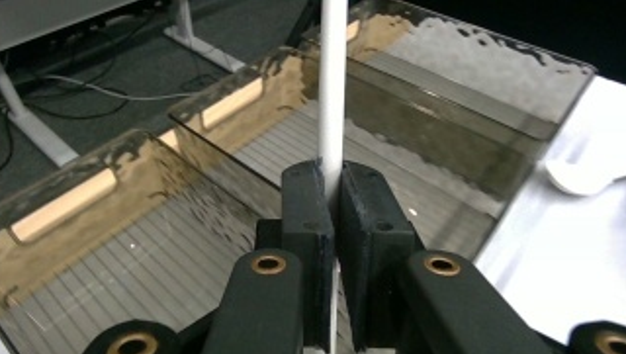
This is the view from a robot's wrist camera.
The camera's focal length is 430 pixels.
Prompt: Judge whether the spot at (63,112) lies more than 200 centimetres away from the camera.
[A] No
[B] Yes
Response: A

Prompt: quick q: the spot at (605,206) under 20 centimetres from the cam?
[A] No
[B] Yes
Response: A

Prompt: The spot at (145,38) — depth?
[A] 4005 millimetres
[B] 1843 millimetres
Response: B

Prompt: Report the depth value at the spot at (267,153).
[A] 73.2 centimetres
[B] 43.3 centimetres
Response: B

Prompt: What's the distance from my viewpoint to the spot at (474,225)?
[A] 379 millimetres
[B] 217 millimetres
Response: A

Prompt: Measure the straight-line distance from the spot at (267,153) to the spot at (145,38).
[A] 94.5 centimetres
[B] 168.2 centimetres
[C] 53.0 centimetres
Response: B

